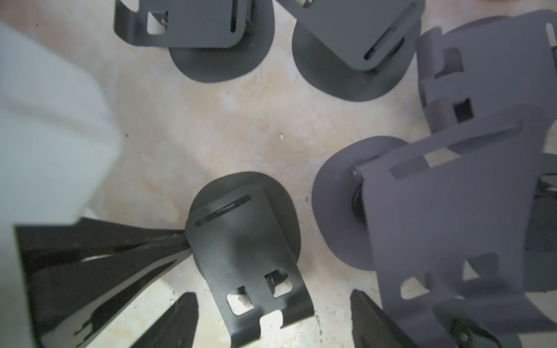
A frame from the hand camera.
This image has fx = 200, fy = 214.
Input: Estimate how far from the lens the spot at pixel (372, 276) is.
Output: Approximately 134 mm.
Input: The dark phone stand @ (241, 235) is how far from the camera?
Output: Approximately 125 mm.
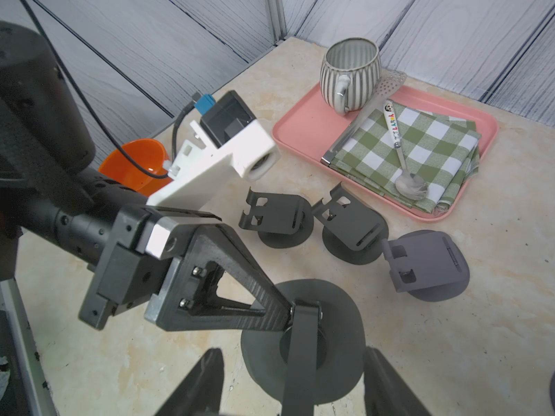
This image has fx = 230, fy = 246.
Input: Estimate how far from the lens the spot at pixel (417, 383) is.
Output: Approximately 209 mm.
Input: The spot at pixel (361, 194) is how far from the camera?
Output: Approximately 328 mm.
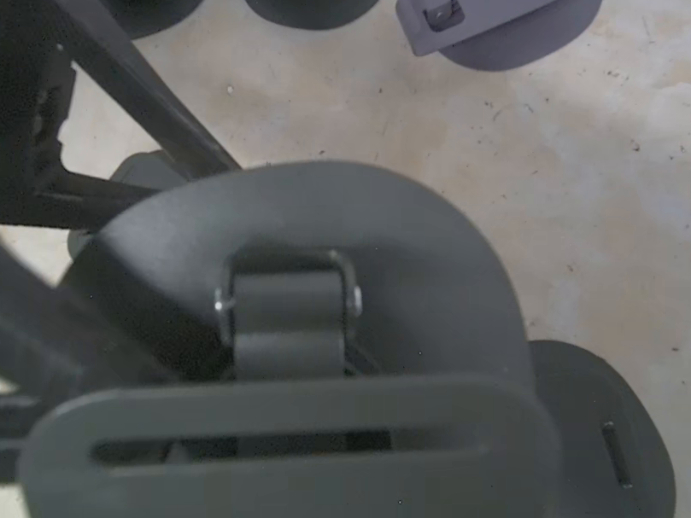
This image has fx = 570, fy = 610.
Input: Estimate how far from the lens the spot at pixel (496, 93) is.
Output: Approximately 255 mm.
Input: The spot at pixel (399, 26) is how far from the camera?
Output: Approximately 270 mm.
